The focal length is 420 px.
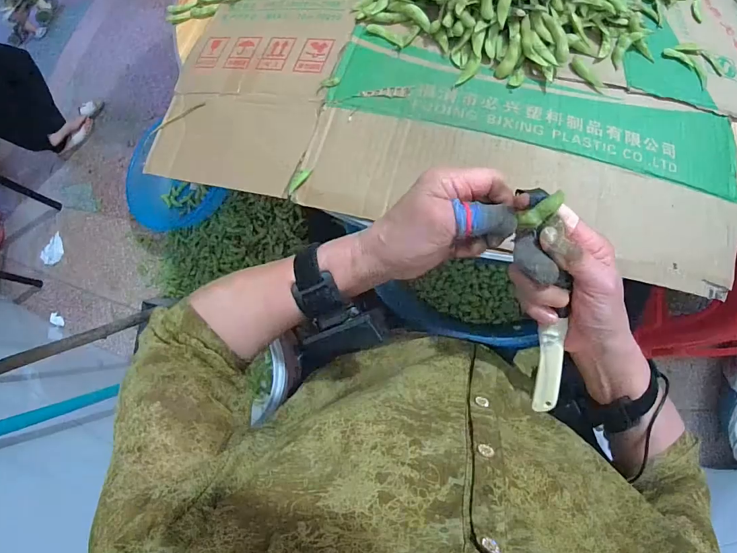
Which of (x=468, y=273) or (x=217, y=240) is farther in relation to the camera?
(x=217, y=240)

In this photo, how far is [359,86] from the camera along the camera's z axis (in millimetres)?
420

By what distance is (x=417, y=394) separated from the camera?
331 mm

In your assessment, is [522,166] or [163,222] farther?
[163,222]

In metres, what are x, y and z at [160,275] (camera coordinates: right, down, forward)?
(-0.698, 0.006, 1.261)

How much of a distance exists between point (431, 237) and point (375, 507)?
17.8 centimetres

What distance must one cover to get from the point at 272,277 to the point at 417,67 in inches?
11.07

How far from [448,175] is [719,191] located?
0.331 m

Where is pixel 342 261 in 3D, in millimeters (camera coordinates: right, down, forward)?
(-20, -11, 311)

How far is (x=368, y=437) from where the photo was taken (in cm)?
25.2

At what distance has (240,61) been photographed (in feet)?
1.488

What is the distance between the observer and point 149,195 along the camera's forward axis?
51.25 inches

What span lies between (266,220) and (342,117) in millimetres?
794

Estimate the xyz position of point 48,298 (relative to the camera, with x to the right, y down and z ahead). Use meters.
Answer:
(-1.370, 0.120, 1.366)

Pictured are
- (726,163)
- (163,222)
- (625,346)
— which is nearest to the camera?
(625,346)

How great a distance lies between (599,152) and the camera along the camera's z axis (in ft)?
1.202

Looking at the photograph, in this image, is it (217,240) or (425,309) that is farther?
(217,240)

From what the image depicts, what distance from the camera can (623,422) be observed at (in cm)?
29.5

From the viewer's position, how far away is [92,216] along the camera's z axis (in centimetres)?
136.4

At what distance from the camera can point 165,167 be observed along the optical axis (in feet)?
1.464

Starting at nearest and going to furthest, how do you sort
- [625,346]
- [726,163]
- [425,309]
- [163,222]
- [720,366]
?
[625,346] < [726,163] < [425,309] < [720,366] < [163,222]

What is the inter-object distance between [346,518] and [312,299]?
172 mm

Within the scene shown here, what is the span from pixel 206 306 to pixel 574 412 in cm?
33.0
